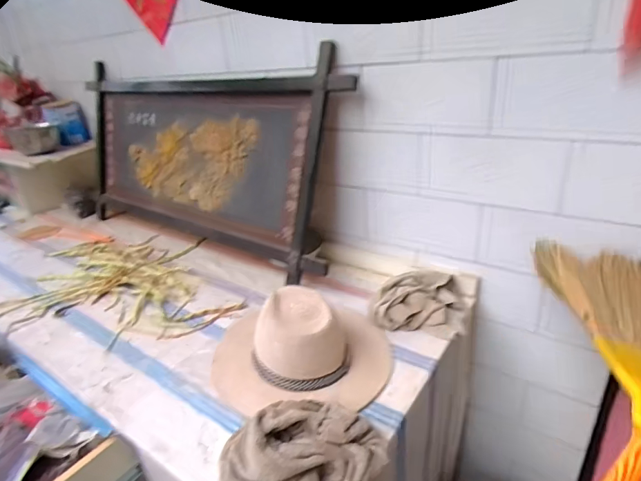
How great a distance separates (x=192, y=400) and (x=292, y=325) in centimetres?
21.2

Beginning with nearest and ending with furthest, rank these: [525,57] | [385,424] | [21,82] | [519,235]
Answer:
[385,424] < [525,57] < [519,235] < [21,82]

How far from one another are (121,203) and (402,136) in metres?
1.058

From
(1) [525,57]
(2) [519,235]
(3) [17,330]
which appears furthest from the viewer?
(3) [17,330]

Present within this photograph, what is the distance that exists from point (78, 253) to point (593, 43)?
1.383 m

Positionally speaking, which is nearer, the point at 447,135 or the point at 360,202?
the point at 447,135

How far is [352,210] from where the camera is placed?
0.998 meters

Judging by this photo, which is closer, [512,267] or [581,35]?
[581,35]

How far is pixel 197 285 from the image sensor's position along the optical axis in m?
1.040

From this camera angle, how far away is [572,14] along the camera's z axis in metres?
0.623

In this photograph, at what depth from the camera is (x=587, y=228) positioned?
0.727m

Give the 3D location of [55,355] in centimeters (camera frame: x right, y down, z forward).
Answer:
(-57.1, 24.8, 86.5)

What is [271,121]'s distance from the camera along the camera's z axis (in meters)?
1.023

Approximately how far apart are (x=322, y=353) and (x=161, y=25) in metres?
1.055

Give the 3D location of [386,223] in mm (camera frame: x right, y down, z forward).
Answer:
(161, -41, 979)

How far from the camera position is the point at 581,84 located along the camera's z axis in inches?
25.45

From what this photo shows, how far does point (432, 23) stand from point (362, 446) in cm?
72.4

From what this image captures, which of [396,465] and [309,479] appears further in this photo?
[396,465]

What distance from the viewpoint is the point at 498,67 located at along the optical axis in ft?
2.322

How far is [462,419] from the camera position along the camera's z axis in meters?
0.995

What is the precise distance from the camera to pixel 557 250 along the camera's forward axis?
703 mm

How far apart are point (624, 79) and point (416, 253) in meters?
0.503

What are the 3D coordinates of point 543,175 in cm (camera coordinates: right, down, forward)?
(40.9, -11.9, 73.6)
